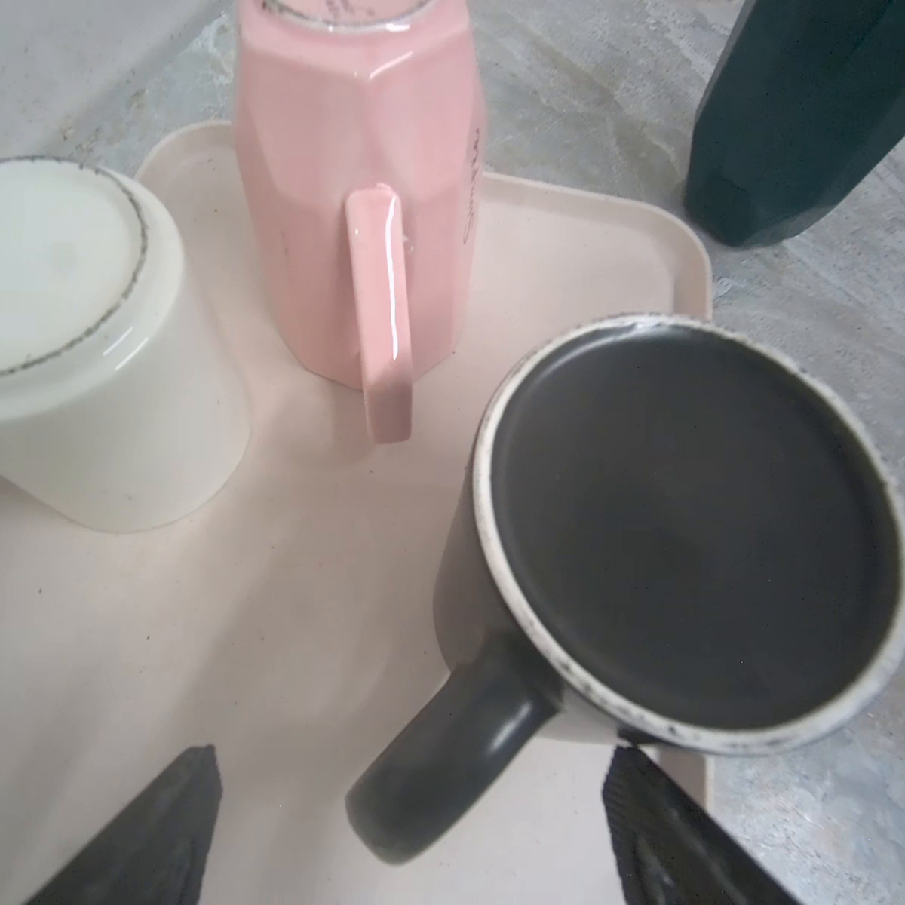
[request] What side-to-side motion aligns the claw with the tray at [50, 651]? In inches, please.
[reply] left by 5 in
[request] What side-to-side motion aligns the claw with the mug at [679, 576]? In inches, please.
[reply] right by 2 in
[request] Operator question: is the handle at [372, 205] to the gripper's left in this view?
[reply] yes
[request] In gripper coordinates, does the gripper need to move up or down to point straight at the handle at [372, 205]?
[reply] up
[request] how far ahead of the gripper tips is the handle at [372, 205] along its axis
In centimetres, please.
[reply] approx. 9 cm
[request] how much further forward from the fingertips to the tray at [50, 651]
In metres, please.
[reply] approx. 0.06 m
